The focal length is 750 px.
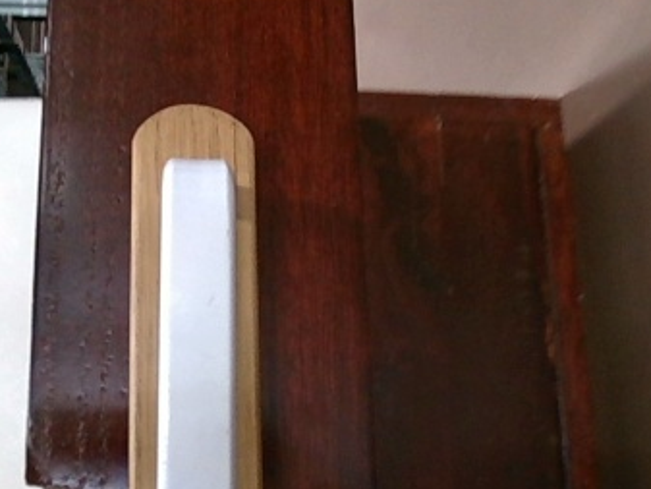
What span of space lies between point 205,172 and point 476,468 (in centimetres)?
18.1

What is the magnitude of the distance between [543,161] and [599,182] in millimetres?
32

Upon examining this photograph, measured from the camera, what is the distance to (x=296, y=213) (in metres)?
0.183

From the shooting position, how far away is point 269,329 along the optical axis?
173mm

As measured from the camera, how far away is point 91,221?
0.176m

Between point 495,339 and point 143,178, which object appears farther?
point 495,339

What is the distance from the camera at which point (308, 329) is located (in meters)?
0.175

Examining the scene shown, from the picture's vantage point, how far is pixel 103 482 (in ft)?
0.518

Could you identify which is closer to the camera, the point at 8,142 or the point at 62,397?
the point at 62,397

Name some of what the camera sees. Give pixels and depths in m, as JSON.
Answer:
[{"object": "white loop handle", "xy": [201, 381], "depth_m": 0.143}]

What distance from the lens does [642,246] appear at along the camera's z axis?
26.1cm

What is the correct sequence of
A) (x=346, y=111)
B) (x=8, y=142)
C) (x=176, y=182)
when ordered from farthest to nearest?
1. (x=8, y=142)
2. (x=346, y=111)
3. (x=176, y=182)

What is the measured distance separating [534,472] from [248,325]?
0.570 ft

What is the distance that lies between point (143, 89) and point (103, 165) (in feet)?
0.074

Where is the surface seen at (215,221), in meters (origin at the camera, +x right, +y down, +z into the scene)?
(-0.023, -0.005, 0.155)

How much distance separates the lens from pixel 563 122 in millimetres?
315

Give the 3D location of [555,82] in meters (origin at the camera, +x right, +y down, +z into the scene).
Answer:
(0.093, -0.066, 0.323)

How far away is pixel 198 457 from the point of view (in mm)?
138
